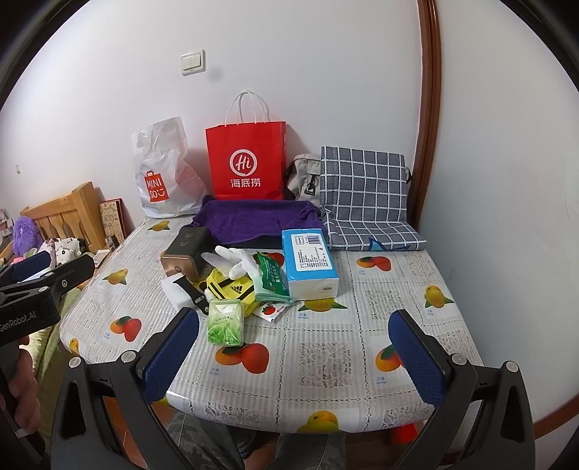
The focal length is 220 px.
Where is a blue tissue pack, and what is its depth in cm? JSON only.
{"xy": [312, 274], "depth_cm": 37.9}
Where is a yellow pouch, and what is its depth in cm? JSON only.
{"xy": [240, 289], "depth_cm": 39.6}
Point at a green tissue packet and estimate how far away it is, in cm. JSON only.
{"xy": [226, 313], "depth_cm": 32.4}
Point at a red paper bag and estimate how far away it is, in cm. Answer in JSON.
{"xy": [246, 152], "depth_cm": 60.9}
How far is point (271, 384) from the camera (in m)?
0.271
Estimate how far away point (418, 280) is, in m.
0.441
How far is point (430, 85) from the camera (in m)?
0.501
